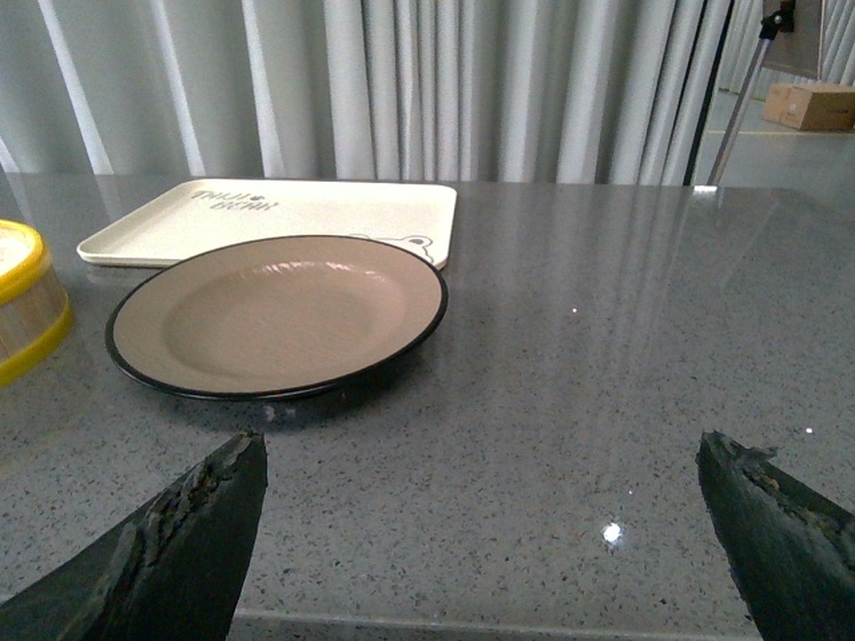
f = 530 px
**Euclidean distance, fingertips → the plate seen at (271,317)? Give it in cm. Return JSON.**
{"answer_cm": 32.3}

